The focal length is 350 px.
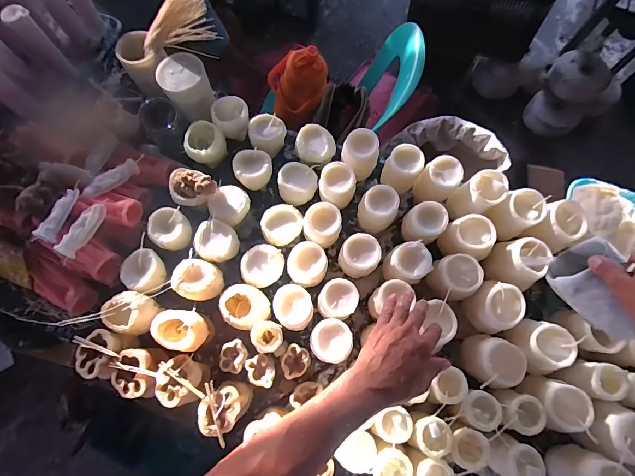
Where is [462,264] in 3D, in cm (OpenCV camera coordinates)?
(22.8, 4.2, 54.6)

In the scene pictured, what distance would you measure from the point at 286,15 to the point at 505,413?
6.301 ft

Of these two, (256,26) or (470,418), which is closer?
(470,418)

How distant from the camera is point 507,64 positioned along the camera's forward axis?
1.384 m

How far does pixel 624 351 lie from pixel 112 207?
2.804ft

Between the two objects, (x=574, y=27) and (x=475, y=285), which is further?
(x=574, y=27)

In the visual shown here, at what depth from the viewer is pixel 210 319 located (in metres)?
0.612

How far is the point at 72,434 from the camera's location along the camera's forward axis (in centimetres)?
100.8

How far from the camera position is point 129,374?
517 mm

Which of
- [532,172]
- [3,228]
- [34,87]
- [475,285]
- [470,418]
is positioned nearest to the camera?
[470,418]

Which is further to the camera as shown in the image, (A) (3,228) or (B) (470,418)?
(A) (3,228)

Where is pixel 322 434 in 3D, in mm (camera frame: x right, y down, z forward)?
(5, 207, 365)

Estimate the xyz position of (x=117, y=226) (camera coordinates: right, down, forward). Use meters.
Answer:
(-0.347, -0.019, 0.602)

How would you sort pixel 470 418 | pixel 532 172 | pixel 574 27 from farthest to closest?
pixel 574 27, pixel 532 172, pixel 470 418

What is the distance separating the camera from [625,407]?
19.57 inches

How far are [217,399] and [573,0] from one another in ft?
7.420

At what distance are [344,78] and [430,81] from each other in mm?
402

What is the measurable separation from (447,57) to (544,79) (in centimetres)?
39.7

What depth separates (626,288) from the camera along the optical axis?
0.367 metres

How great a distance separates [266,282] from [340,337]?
0.523 ft

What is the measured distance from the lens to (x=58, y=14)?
0.726m

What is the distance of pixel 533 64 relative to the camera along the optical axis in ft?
4.582

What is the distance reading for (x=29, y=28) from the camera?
0.662m
